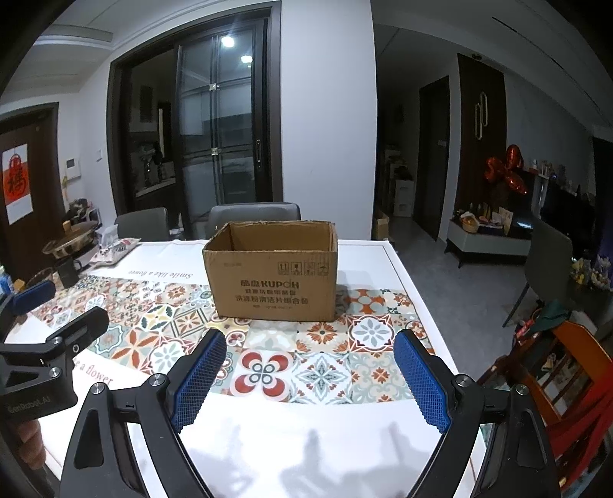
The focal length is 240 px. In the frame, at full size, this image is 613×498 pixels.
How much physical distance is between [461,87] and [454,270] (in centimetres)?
194.6

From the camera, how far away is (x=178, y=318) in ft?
1.449

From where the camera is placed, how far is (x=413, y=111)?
2.866 metres

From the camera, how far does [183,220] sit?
1.702 meters

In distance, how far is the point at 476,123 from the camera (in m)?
1.618

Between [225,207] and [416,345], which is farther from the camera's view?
[225,207]

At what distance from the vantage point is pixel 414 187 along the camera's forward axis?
3269 millimetres

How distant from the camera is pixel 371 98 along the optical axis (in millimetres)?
1164

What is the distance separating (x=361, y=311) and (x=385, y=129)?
3969 millimetres

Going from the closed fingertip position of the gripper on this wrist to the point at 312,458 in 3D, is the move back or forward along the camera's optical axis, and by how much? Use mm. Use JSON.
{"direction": "forward", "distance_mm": 86}

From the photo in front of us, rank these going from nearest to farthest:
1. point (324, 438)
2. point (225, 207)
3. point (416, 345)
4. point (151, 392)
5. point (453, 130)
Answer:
point (151, 392)
point (416, 345)
point (324, 438)
point (225, 207)
point (453, 130)

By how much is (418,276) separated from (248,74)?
7.000 ft

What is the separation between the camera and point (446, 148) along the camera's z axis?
2.197 metres

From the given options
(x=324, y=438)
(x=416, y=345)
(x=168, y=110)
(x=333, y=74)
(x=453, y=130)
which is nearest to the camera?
(x=416, y=345)

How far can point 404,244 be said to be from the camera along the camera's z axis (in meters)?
2.598

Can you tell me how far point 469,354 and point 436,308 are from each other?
0.482 meters

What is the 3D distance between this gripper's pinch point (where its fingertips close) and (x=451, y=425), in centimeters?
9.1

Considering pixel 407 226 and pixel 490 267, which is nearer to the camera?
pixel 490 267

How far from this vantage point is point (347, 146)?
1.326 m

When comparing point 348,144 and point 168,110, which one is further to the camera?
point 168,110

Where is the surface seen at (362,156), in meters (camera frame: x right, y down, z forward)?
(0.326, -0.673, 1.351)

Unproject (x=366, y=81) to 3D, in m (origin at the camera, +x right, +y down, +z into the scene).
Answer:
(0.345, -1.125, 1.111)

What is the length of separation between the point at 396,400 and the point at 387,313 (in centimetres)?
20.4

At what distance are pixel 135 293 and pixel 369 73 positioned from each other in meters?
1.621

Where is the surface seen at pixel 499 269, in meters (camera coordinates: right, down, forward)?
(2.131, 0.058, 2.028)

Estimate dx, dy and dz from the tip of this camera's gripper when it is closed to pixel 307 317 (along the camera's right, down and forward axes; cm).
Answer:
(-0.7, 6.5, 30.8)

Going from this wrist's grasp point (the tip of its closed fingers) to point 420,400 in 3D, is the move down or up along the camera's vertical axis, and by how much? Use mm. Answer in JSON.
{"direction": "down", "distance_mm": 20}
